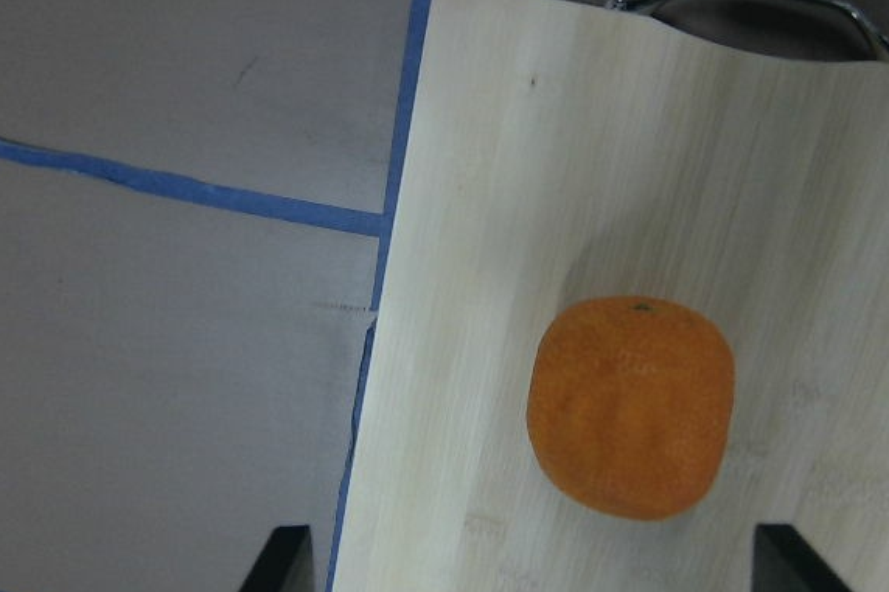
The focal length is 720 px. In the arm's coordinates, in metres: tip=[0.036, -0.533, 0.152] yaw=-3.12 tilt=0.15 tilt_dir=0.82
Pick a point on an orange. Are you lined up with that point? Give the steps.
Orange: at (633, 375)
Spot straight below the gripper: (535, 394)
Gap right in the picture ≈ 0.031 m
Gap up in the picture ≈ 0.012 m
Picture right, in the arm's axes = (cos(yaw), sin(yaw)) = (cos(-3.12), sin(-3.12)) = (-1.000, -0.022)
Picture up, in the arm's axes = (-sin(yaw), cos(yaw)) = (0.022, -1.000)
Move = gap right × picture right + gap up × picture up = 0.031 × (-1.000, -0.022) + 0.012 × (0.022, -1.000) = (-0.031, -0.013) m
New position = tip + move = (0.036, -0.533) + (-0.031, -0.013) = (0.005, -0.546) m
Distance to move = √((-0.031)² + (-0.013)²) = 0.034 m
Lined up (within 0.02 m)? 0.034 ≥ 0.02, so no
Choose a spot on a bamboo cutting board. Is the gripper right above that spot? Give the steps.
Bamboo cutting board: at (599, 151)
Spot straight below the gripper: (535, 394)
Gap right in the picture ≈ 0.024 m
Gap up in the picture ≈ 0.080 m
Picture right, in the arm's axes = (cos(yaw), sin(yaw)) = (cos(-3.12), sin(-3.12)) = (-1.000, -0.022)
Picture up, in the arm's axes = (-sin(yaw), cos(yaw)) = (0.022, -1.000)
Move = gap right × picture right + gap up × picture up = 0.024 × (-1.000, -0.022) + 0.080 × (0.022, -1.000) = (-0.022, -0.081) m
New position = tip + move = (0.036, -0.533) + (-0.022, -0.081) = (0.014, -0.614) m
Distance to move = √((-0.022)² + (-0.081)²) = 0.084 m
Lined up (within 0.02 m)? 0.084 ≥ 0.02, so no
